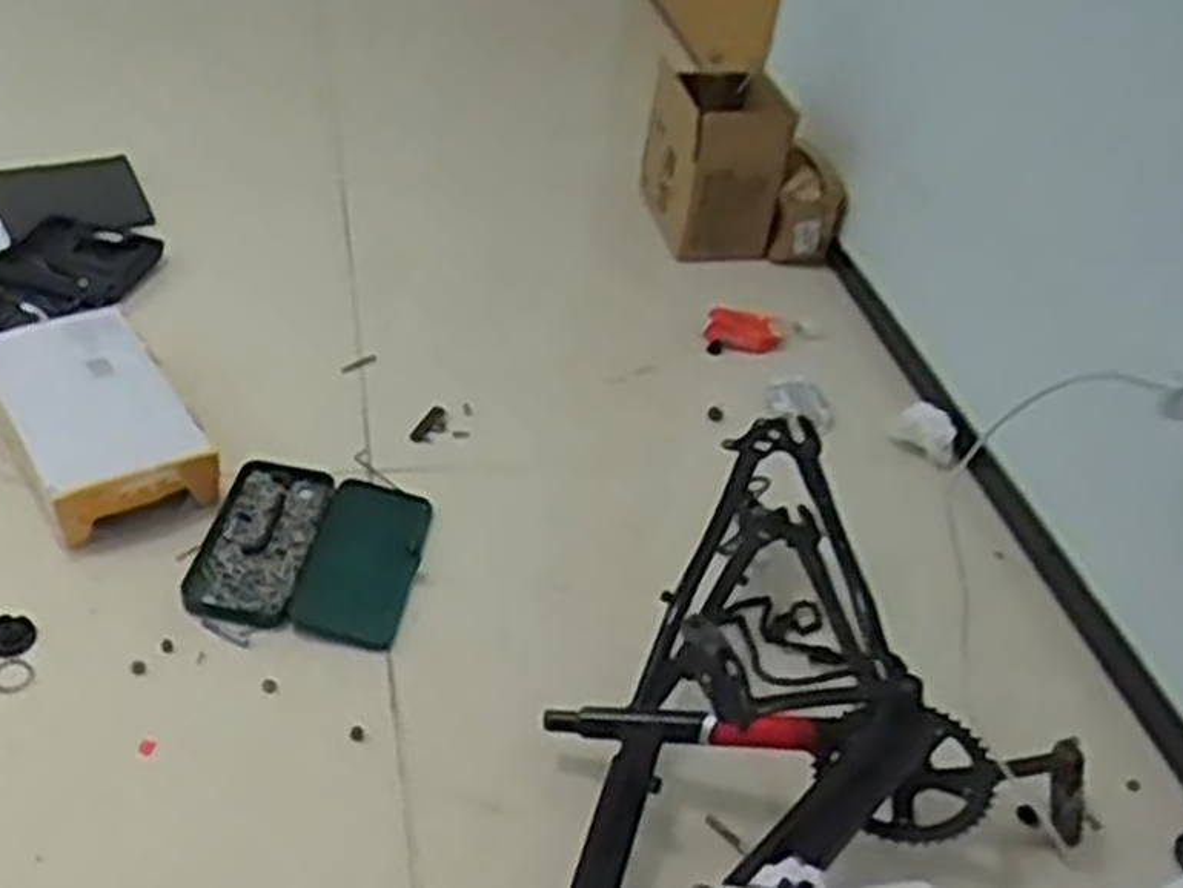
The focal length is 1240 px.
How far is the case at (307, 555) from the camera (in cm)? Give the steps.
Edges: (207, 531), (415, 577)
Physical size: about 25.2 cm
Size in the image = sqrt((415 - 207)^2 + (577 - 531)^2) = 213 px
Distance from the camera = focal length * physical size / size in the image = 1240 * 25.2 / 213 = 146.7 cm
